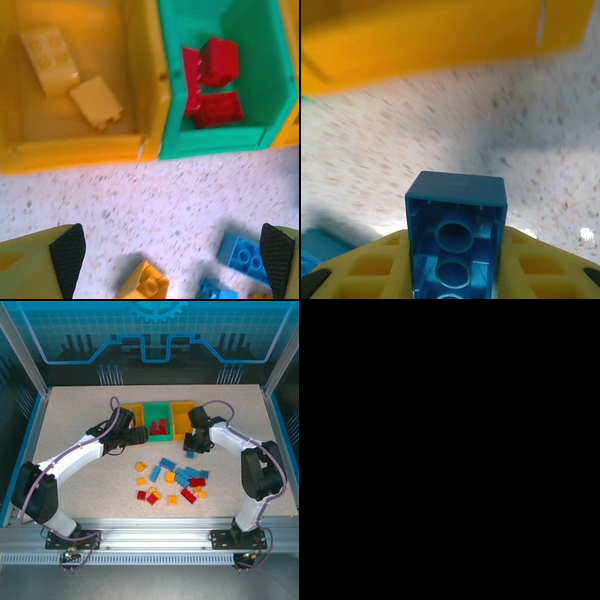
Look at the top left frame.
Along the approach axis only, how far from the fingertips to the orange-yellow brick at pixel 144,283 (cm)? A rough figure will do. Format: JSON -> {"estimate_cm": 6}
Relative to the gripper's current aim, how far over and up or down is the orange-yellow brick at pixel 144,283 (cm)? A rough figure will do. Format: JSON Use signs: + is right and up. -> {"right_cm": -2, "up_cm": -12}
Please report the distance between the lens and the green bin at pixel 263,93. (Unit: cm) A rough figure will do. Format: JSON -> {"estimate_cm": 24}
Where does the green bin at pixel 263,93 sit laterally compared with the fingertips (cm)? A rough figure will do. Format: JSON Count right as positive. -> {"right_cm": 9}
